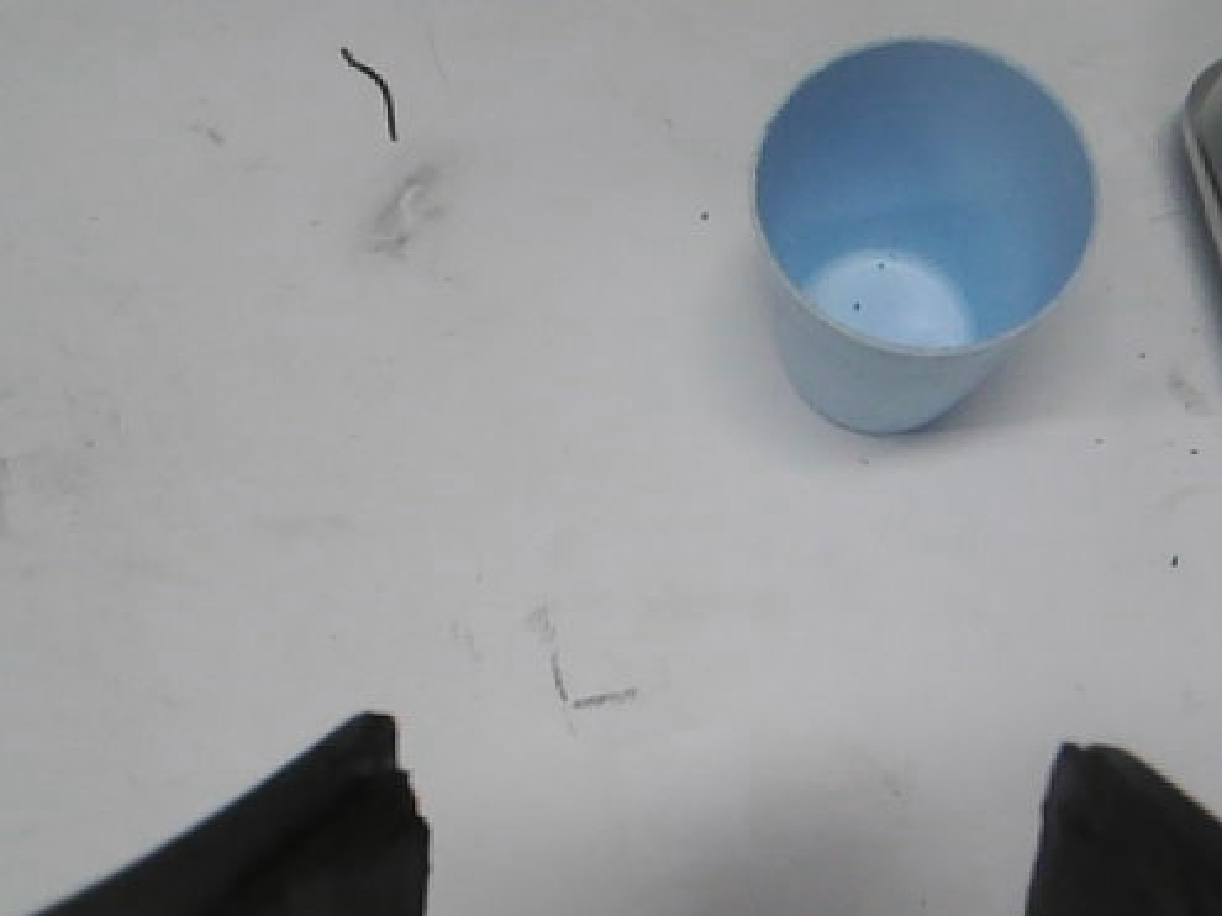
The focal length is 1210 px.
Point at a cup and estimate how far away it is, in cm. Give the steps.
Location: (924, 171)
Edges: (773, 116), (1024, 327)
Apparent size = √((1024 - 773)² + (327 - 116)²) = 328 px
Real size ≈ 8.4 cm
Depth = focal length · real size / apparent size = 1210 · 8.4 / 328 = 31.0 cm
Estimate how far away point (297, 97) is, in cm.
35.8
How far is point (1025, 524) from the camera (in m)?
0.331
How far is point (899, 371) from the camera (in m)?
0.272
